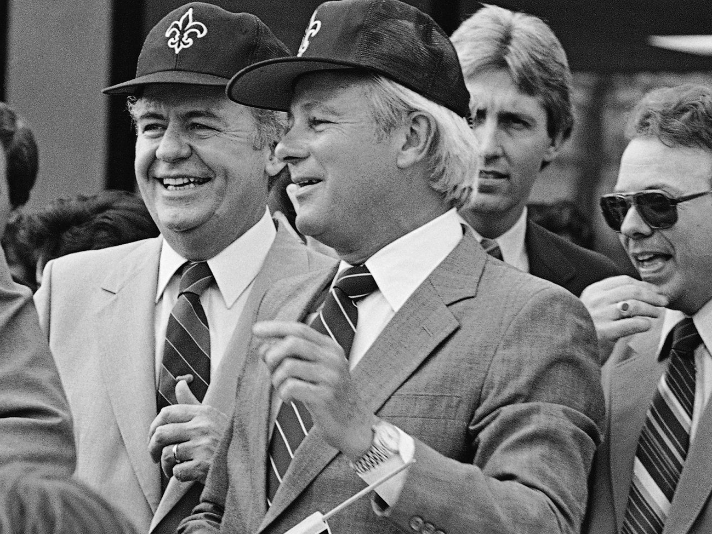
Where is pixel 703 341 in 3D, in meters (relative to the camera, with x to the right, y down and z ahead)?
(0.70, 0.15, 3.79)

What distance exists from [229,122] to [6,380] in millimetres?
1012

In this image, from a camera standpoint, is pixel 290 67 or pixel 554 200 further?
pixel 554 200

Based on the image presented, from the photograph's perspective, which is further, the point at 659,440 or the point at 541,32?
the point at 541,32

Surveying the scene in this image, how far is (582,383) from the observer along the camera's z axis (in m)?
3.33

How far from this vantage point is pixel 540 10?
28.7ft

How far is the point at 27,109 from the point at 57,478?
7643 mm

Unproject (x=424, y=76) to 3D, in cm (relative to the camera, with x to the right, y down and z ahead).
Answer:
(13, -36, 357)

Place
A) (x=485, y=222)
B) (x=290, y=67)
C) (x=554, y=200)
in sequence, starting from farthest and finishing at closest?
(x=554, y=200) > (x=485, y=222) > (x=290, y=67)

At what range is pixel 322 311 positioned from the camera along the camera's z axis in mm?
3557

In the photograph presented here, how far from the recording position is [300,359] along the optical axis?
9.93 feet

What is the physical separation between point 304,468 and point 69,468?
433mm

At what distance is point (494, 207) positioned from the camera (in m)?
4.93

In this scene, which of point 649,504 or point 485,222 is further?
point 485,222

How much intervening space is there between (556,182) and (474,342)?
5.34 metres

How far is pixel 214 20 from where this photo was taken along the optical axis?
4162mm

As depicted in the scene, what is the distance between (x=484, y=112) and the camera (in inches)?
197

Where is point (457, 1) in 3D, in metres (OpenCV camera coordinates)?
(0.47, -1.24, 8.83)

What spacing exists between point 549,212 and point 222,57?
2859 millimetres

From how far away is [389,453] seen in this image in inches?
120

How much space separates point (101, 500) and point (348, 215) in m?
1.56

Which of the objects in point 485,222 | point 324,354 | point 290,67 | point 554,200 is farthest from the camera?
point 554,200

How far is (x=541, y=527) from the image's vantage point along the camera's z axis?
3.13m
